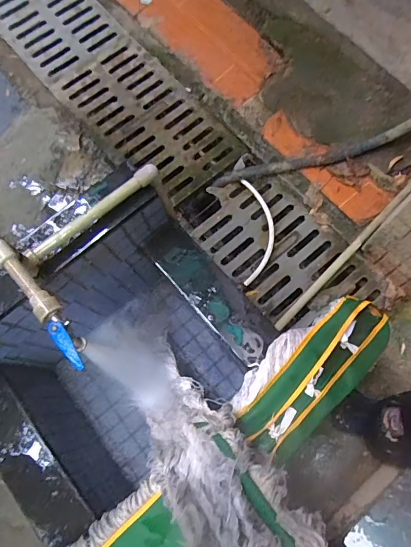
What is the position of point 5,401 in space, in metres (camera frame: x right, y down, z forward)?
(-0.455, 0.293, 0.957)

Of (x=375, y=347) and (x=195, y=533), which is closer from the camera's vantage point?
(x=195, y=533)

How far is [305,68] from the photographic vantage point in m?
1.519

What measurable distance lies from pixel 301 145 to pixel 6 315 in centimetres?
108.2

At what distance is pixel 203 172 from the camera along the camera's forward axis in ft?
4.644

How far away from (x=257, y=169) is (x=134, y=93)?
54.4 cm

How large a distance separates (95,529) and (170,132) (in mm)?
1187

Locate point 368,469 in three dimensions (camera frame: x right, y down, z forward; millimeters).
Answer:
(439, 529, 1081)

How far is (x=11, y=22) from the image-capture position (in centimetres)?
159.7

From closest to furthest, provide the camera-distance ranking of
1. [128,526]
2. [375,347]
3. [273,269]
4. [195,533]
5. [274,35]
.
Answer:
[195,533]
[128,526]
[375,347]
[273,269]
[274,35]

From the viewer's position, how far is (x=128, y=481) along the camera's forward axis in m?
1.102

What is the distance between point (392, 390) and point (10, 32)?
1834mm

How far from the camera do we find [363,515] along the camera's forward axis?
2.988ft

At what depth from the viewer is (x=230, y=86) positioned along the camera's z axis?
150.7 centimetres

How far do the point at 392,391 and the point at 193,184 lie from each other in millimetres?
902

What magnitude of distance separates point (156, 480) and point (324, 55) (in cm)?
150.5

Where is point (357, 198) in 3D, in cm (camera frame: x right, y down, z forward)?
(50.8, -25.0, 133.3)

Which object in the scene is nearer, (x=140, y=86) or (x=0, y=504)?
(x=0, y=504)

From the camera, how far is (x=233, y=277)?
1283 mm

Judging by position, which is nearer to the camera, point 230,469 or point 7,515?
point 230,469

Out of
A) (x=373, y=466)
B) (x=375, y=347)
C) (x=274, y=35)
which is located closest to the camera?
(x=375, y=347)

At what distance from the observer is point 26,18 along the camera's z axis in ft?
5.250

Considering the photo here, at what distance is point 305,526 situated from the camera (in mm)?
503
